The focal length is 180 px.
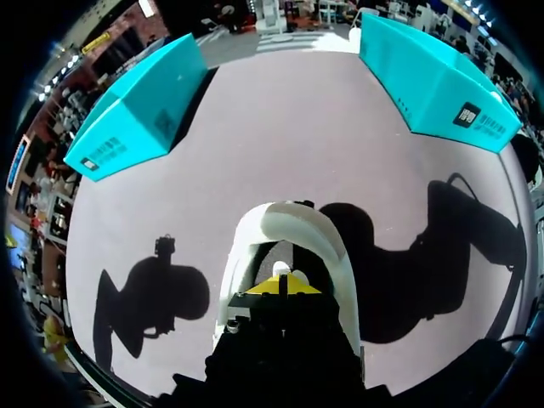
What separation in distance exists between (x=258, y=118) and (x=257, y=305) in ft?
0.851

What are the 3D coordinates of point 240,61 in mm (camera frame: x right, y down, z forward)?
(-116, -398, 351)

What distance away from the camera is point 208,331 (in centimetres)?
16.0

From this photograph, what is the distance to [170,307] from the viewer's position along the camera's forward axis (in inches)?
6.79

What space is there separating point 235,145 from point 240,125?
4.2 centimetres

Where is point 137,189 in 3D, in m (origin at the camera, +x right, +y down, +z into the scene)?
(-0.266, -0.035, 0.243)

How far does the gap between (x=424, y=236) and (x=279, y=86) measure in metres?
0.339

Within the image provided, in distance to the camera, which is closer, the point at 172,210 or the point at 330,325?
the point at 330,325

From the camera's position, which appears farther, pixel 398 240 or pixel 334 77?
pixel 334 77

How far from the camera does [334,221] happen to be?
188 mm

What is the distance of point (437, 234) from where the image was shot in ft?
0.538

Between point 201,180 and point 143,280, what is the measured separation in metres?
0.176

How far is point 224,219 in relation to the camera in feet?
0.666

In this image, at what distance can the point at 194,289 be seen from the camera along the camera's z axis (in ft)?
0.587

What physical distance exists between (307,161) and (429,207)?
6.88 inches

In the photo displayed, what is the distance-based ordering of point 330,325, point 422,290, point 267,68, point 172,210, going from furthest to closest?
point 267,68 → point 172,210 → point 422,290 → point 330,325

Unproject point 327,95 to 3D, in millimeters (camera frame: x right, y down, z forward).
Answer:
(75, -195, 257)

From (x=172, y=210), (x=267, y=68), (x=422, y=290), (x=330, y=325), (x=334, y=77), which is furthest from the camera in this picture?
(x=267, y=68)

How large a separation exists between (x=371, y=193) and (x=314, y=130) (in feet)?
0.381

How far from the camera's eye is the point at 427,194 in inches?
7.17

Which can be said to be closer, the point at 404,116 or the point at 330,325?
the point at 330,325

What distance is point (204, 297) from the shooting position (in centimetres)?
17.4

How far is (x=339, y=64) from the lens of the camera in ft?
0.978
